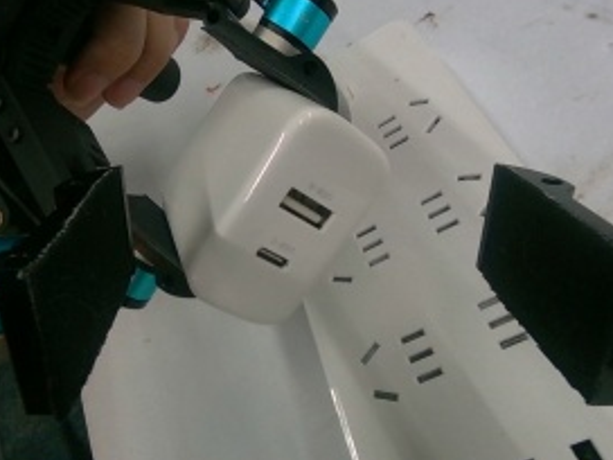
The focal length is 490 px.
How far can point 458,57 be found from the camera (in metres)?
0.238

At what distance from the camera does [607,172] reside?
18.3 centimetres

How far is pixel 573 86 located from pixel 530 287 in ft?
0.471

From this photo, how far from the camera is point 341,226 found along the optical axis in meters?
0.104

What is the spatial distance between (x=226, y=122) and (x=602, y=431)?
0.383 ft

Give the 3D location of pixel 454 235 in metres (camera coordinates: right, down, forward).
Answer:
(0.047, 0.002, 0.164)

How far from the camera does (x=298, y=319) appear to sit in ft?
0.680

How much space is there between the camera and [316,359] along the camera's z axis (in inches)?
7.70

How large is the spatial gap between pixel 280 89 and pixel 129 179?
0.226 m

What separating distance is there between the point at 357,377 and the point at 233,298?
6.3 cm

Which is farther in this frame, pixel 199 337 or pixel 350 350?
pixel 199 337

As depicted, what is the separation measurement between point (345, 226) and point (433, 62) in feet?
0.417

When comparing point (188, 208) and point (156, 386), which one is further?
point (156, 386)

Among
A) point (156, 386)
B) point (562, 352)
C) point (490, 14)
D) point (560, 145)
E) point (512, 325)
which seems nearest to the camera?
point (562, 352)

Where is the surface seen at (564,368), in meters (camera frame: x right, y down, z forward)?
(0.045, 0.024, 0.089)

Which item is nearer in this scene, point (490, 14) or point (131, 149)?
point (490, 14)

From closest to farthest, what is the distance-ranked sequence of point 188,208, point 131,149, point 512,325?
point 188,208
point 512,325
point 131,149

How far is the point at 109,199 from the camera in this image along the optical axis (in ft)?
0.306

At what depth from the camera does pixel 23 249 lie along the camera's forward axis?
70 mm

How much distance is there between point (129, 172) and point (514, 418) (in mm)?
263

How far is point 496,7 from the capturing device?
0.243 meters

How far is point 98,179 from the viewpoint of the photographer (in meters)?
0.091

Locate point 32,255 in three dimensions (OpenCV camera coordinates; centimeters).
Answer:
(-4.0, 0.4, 6.9)
